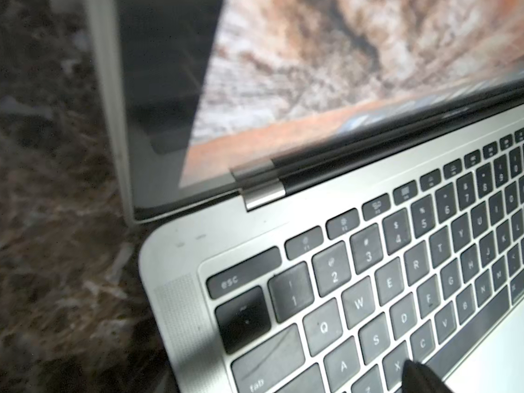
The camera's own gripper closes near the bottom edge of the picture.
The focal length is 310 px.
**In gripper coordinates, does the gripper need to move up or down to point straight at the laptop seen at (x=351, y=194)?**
You'd move up.

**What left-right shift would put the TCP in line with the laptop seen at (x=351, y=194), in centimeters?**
Estimate: 2.5 cm to the right.

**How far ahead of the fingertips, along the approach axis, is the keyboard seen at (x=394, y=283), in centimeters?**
Something like 4.6 cm.

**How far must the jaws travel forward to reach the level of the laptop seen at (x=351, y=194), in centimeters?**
Something like 5.0 cm.

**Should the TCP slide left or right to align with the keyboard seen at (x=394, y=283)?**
Right, judging by the image.

